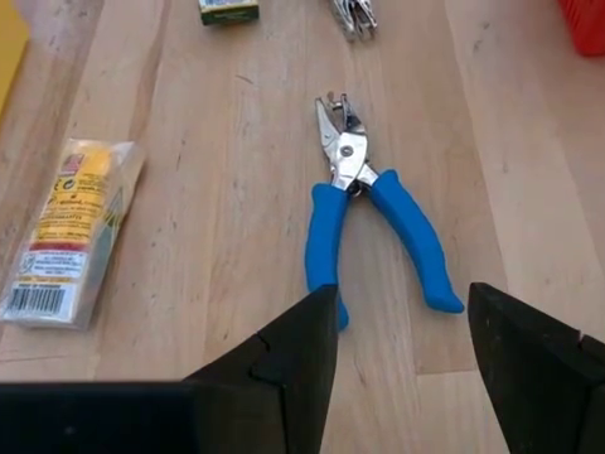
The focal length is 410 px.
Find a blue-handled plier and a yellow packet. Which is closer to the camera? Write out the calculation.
Blue-handled plier: at (354, 180), depth ≈ 20.5 cm
Yellow packet: at (49, 295), depth ≈ 17.5 cm
Depths: 17.5 < 20.5
Closer to the camera: yellow packet
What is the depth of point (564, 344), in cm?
7.0
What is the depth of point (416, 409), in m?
0.17
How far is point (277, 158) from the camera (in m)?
0.22
